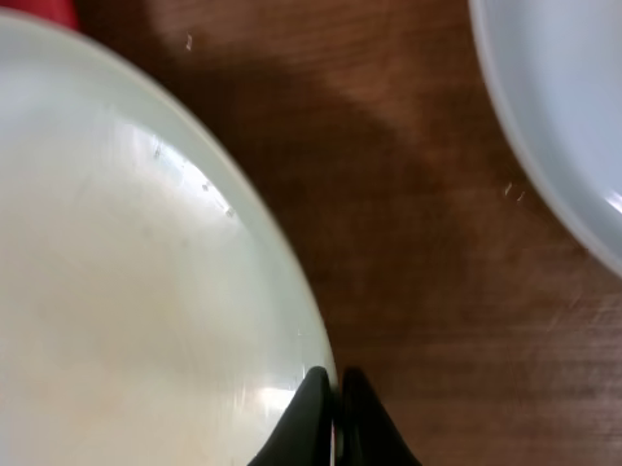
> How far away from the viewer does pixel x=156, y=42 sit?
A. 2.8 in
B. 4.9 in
B. 4.9 in
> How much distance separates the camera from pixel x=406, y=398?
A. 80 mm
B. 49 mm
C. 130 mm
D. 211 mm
C. 130 mm
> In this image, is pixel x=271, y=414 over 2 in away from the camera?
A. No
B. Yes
B. Yes
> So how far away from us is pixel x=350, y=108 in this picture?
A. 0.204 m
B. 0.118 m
B. 0.118 m
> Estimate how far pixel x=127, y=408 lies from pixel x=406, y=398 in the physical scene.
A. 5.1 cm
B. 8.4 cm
B. 8.4 cm
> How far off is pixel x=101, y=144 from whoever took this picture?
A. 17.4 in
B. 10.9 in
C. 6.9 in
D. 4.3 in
D. 4.3 in
